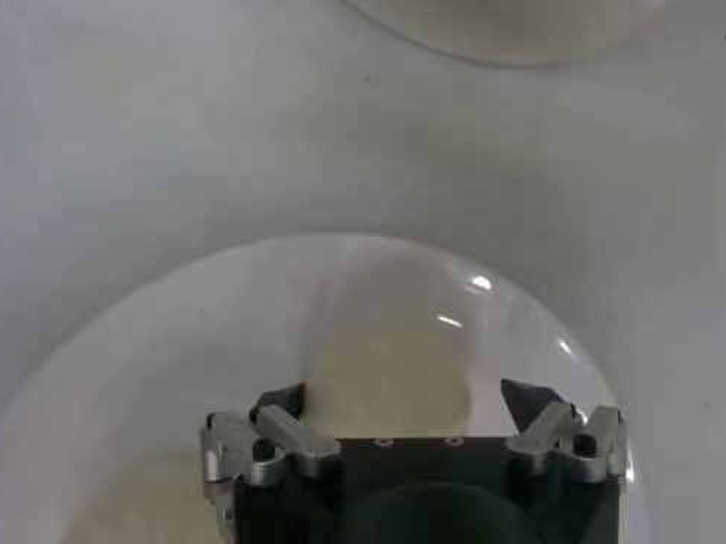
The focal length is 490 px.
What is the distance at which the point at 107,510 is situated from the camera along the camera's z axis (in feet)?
0.684

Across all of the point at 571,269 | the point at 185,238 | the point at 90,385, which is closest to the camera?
the point at 90,385

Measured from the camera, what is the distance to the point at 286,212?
236 millimetres

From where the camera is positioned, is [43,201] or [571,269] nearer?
[43,201]

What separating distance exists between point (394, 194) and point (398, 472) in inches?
5.59

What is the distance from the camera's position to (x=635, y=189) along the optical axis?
273 mm

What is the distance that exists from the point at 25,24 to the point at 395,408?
0.238m

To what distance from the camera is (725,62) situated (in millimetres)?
287

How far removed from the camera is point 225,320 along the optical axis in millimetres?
211

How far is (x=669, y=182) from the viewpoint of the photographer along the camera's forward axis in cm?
27.7

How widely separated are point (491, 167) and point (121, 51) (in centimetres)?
18.5

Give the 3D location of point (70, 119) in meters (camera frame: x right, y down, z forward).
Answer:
(-0.129, -0.067, 0.221)

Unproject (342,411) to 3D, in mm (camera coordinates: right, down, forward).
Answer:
(-10, 67, 234)

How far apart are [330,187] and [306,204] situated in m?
0.015

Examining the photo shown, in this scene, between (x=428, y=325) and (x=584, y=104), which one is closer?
(x=428, y=325)

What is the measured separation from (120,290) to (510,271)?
0.625 feet

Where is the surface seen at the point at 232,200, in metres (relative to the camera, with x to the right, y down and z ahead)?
(-0.061, -0.033, 0.232)

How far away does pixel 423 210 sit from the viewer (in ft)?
0.817

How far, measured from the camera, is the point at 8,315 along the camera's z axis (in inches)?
8.39

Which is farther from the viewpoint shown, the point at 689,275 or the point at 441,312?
the point at 689,275

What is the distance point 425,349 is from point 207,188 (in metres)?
0.127

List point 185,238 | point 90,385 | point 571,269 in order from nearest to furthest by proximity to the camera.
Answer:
point 90,385
point 185,238
point 571,269

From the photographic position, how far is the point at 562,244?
263 millimetres
